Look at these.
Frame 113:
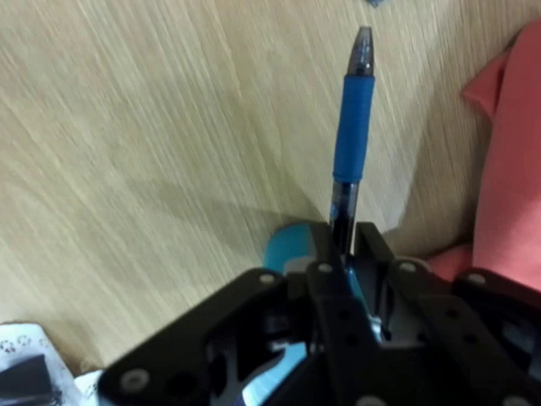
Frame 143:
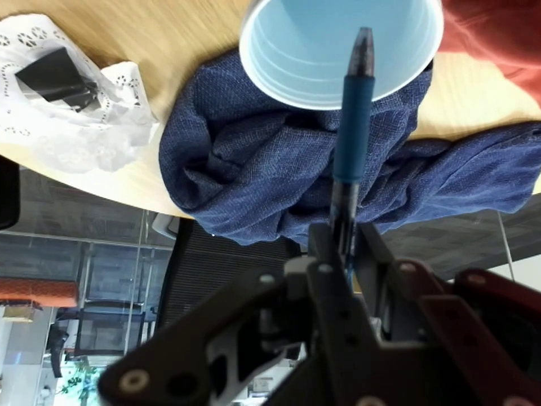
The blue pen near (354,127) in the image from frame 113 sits 15 cm from the camera.
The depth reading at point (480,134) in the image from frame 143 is 48 cm.
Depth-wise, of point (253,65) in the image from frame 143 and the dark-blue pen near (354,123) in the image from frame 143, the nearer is the dark-blue pen near (354,123) in the image from frame 143.
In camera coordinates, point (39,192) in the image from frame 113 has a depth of 28 cm.
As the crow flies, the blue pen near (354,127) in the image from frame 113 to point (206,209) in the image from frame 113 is 17 cm.
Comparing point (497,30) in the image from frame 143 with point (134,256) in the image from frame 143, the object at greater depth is point (134,256) in the image from frame 143.
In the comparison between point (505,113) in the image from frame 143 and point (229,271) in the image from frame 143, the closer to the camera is point (505,113) in the image from frame 143.
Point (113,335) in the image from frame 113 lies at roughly 35 cm from the camera.
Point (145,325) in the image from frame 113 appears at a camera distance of 35 cm.
